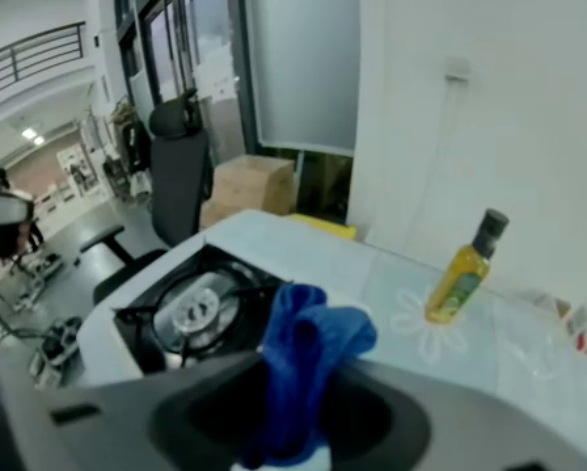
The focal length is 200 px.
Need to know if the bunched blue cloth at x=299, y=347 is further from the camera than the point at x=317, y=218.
No
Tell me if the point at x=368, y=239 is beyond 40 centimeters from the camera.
Yes
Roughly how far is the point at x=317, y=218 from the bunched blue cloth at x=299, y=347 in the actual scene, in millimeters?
1767 millimeters
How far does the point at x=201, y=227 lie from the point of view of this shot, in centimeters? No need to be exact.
106 centimeters
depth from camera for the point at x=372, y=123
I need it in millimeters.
764 millimeters
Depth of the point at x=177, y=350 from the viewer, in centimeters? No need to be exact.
19 centimeters
